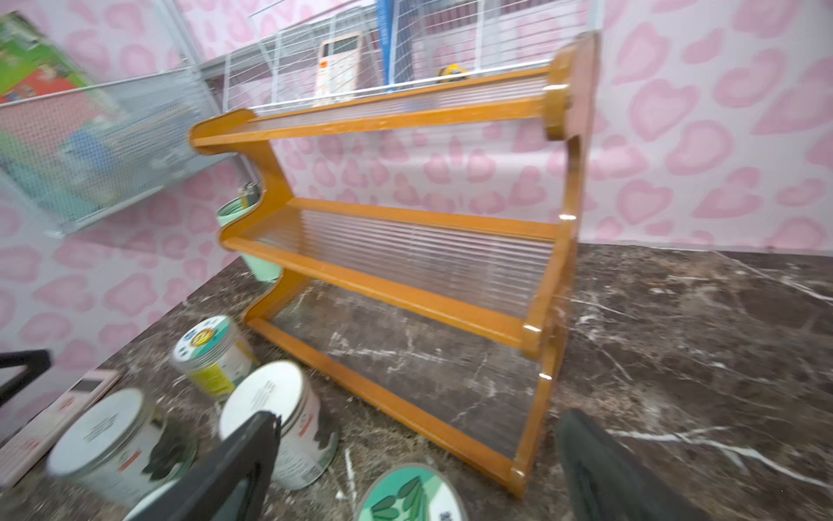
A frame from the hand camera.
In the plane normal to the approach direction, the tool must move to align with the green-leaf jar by 0.3 cm to the left and 15.2 cm down.
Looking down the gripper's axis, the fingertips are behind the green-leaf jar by 5.7 cm.
